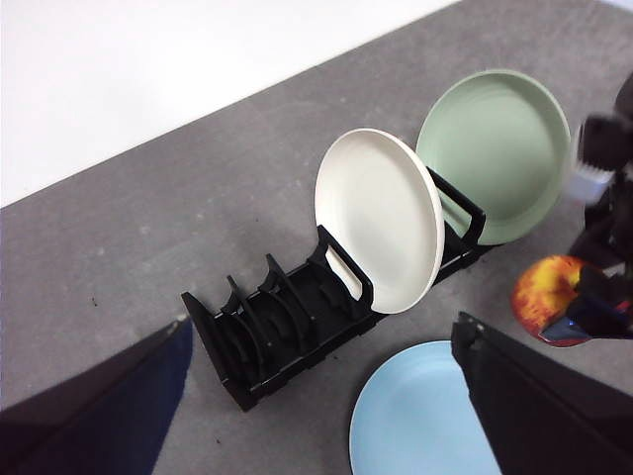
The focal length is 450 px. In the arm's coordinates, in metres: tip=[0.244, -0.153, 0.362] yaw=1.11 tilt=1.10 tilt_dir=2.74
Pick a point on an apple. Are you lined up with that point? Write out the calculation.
Apple: pixel (549, 294)
Where the gripper would land if lowered vertically: below the image
Error right in the image ≈ 0.154 m
Error up in the image ≈ 0.136 m
Image right, in the arm's axes = (cos(yaw), sin(yaw)) = (cos(1.11), sin(1.11)) = (0.445, 0.896)
Image up, in the arm's axes = (-sin(yaw), cos(yaw)) = (-0.896, 0.445)
Move = error right × image right + error up × image up = 0.154 × (0.445, 0.896) + 0.136 × (-0.896, 0.445) = (-0.053, 0.199) m
Target = tip + move = (0.244, -0.153) + (-0.053, 0.199) = (0.191, 0.046) m
Length of the move = √((-0.053)² + 0.199²) = 0.206 m
Lined up (within 0.02 m)? 0.206 ≥ 0.02, so no
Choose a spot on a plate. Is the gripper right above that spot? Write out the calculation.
Plate: pixel (420, 411)
Where the gripper would land if lowered vertically: below the image
Error right in the image ≈ 0.053 m
Error up in the image ≈ 0.104 m
Image right, in the arm's axes = (cos(yaw), sin(yaw)) = (cos(1.11), sin(1.11)) = (0.445, 0.896)
Image up, in the arm's axes = (-sin(yaw), cos(yaw)) = (-0.896, 0.445)
Move = error right × image right + error up × image up = 0.053 × (0.445, 0.896) + 0.104 × (-0.896, 0.445) = (-0.070, 0.094) m
Target = tip + move = (0.244, -0.153) + (-0.070, 0.094) = (0.174, -0.059) m
Length of the move = √((-0.070)² + 0.094²) = 0.117 m
Lined up (within 0.02 m)? 0.117 ≥ 0.02, so no
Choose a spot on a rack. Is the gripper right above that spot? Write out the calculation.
Rack: pixel (297, 322)
Where the gripper would land if lowered vertically: below the image
Error right in the image ≈ -0.071 m
Error up in the image ≈ 0.201 m
Image right, in the arm's axes = (cos(yaw), sin(yaw)) = (cos(1.11), sin(1.11)) = (0.445, 0.896)
Image up, in the arm's axes = (-sin(yaw), cos(yaw)) = (-0.896, 0.445)
Move = error right × image right + error up × image up = -0.071 × (0.445, 0.896) + 0.201 × (-0.896, 0.445) = (-0.212, 0.026) m
Target = tip + move = (0.244, -0.153) + (-0.212, 0.026) = (0.032, -0.127) m
Length of the move = √((-0.212)² + 0.026²) = 0.214 m
Lined up (within 0.02 m)? 0.214 ≥ 0.02, so no
